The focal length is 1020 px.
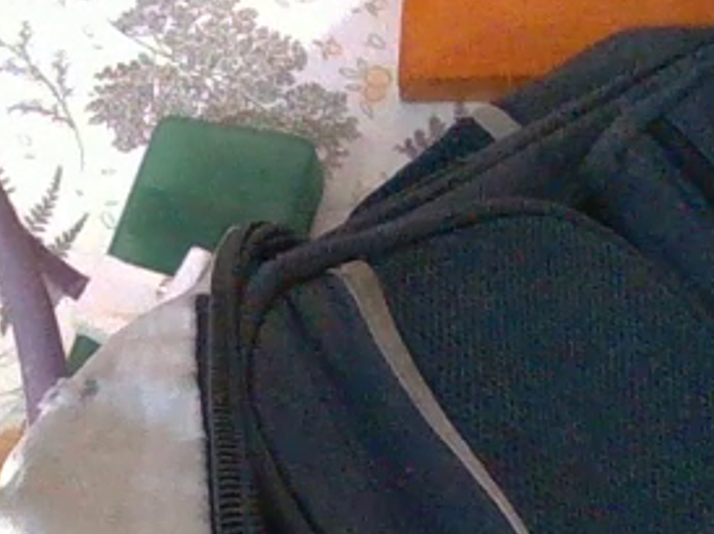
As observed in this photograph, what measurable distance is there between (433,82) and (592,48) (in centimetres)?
6.4

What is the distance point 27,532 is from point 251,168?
0.292 metres

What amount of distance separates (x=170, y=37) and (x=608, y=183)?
22.3 centimetres

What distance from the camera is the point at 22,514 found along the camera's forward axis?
111mm

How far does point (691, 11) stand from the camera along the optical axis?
1.350 ft

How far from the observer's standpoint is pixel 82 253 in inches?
16.38

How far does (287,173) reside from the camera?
0.391 metres

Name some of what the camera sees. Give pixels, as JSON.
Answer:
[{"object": "bag", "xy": [613, 485]}]

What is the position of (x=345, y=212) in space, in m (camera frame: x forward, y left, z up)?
(0.411, 0.005, 0.021)

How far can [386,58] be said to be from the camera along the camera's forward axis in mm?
438

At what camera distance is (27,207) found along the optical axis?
0.429 meters

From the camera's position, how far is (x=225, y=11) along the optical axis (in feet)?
1.506

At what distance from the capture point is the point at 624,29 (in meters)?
0.388

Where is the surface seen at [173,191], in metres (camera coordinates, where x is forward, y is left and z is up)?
(0.392, 0.071, 0.028)
